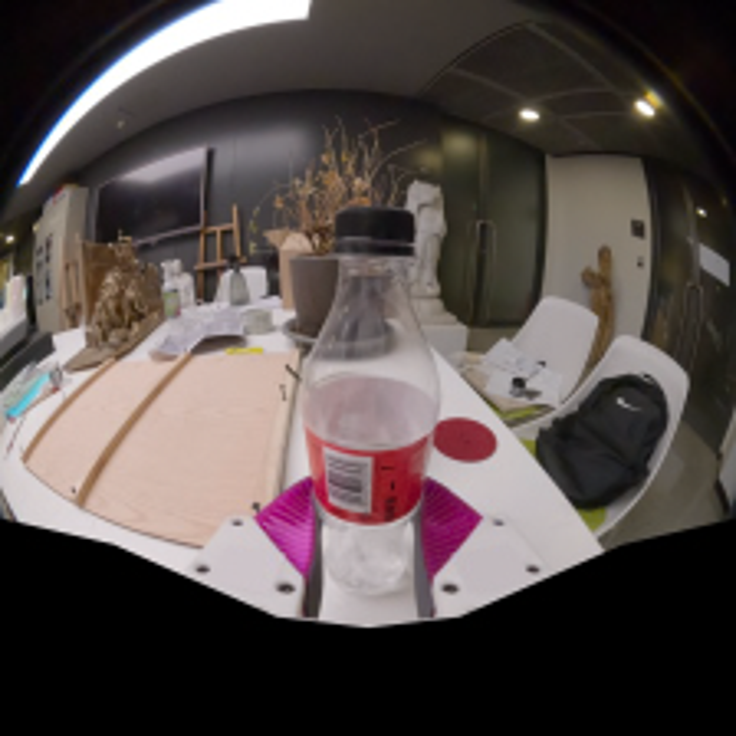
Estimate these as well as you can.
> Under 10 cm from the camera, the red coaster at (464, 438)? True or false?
False
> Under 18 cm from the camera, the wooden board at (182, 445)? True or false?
False
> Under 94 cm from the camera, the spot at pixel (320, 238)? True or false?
True
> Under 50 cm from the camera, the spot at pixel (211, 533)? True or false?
True
